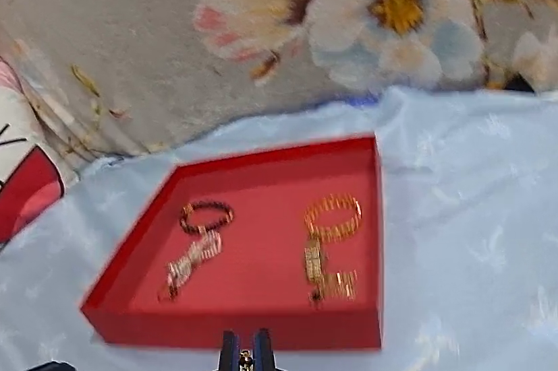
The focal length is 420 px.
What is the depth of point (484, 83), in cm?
47.0
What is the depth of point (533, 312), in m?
0.244
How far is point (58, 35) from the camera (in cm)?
54.5
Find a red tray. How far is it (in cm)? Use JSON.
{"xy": [254, 286], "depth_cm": 36.4}
